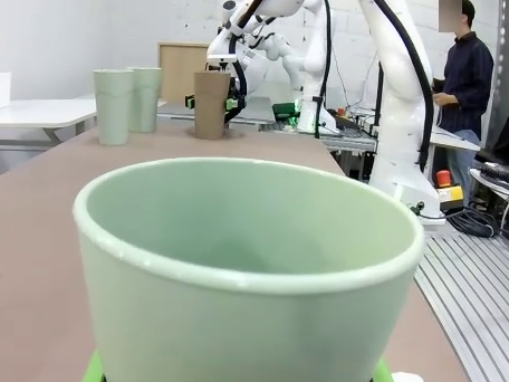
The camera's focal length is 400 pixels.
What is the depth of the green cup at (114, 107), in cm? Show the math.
Physical size ≈ 8.0 cm
Endpoints: (96, 107), (133, 107)
Apparent size = 133 − 96 = 37 px
Depth = focal length × physical size / apparent size = 400 × 8.0 / 37 = 86.5 cm
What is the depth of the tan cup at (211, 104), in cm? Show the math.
Physical size ≈ 7.0 cm
Endpoints: (195, 104), (224, 104)
Apparent size = 224 − 195 = 29 px
Depth = focal length × physical size / apparent size = 400 × 7.0 / 29 = 96.6 cm
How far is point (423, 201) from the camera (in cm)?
85.8
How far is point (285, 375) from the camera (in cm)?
6.9
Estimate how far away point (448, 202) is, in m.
0.916
